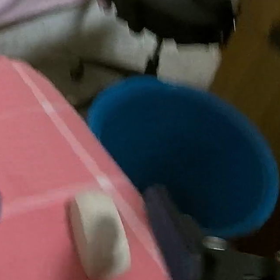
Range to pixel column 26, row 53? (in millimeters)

About 1082 millimeters

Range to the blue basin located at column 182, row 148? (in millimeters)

About 481 millimeters

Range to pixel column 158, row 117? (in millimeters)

About 447 millimeters

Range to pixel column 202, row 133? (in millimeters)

About 449 millimeters

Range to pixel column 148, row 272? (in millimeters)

About 149 millimeters

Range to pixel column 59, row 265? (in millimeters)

About 134 millimeters

